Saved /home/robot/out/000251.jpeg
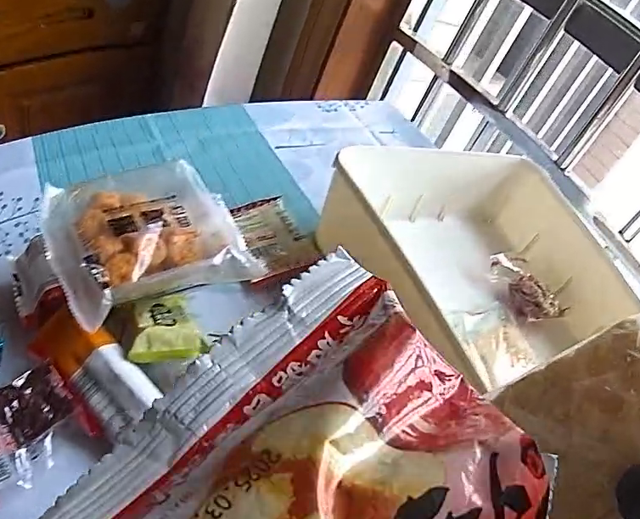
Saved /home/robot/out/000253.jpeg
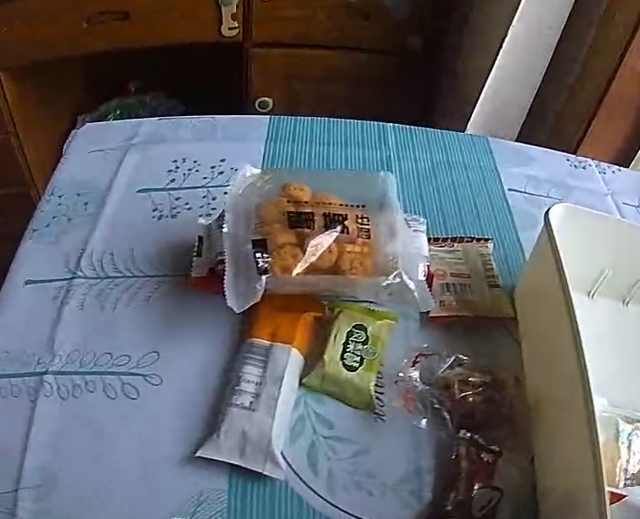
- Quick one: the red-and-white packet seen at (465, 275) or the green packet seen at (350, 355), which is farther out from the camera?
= red-and-white packet
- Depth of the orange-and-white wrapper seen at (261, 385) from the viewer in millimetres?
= 308
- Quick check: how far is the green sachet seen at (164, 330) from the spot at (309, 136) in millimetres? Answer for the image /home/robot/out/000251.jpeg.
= 327
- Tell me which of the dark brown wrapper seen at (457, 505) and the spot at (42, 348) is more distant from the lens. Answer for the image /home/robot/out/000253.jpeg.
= spot at (42, 348)
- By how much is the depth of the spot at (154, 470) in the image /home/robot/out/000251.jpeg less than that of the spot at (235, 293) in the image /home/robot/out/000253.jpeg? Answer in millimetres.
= 230
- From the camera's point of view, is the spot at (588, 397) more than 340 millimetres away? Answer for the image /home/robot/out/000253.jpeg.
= no
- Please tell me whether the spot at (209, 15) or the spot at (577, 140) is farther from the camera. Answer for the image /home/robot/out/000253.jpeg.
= spot at (209, 15)
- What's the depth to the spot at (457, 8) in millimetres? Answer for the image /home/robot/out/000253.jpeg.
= 807
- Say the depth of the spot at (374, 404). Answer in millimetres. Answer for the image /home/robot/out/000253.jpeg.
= 318
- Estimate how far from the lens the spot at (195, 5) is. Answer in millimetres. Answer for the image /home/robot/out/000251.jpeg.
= 745
